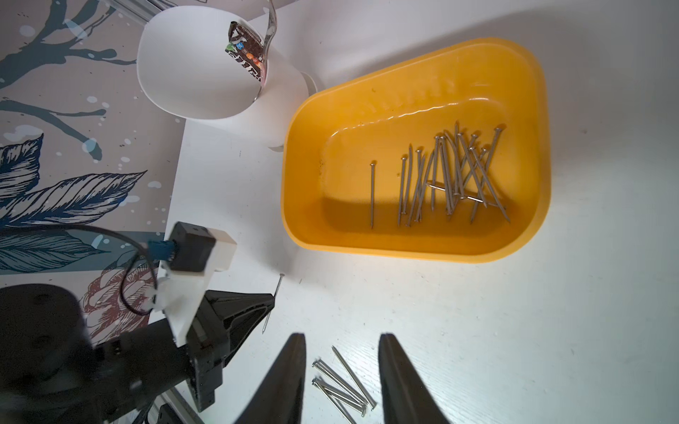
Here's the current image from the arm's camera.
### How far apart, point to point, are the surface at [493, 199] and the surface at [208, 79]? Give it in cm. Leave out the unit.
35.0

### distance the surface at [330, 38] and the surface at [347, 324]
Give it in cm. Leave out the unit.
37.2

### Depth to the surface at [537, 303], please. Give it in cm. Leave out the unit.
20.2

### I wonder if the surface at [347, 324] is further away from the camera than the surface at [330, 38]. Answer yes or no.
no

